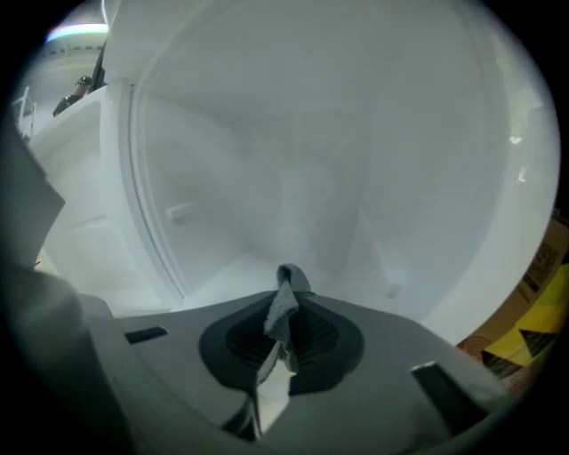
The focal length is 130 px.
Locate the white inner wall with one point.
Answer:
[293,178]

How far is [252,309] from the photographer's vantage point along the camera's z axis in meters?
0.072

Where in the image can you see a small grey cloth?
[284, 301]

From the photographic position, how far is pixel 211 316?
0.058 m

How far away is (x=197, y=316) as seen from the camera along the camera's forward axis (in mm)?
55

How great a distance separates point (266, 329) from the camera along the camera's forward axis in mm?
76

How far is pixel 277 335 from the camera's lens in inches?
3.13

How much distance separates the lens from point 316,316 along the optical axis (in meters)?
0.067

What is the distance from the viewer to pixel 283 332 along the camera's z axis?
8.1 cm

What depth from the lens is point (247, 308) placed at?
72mm
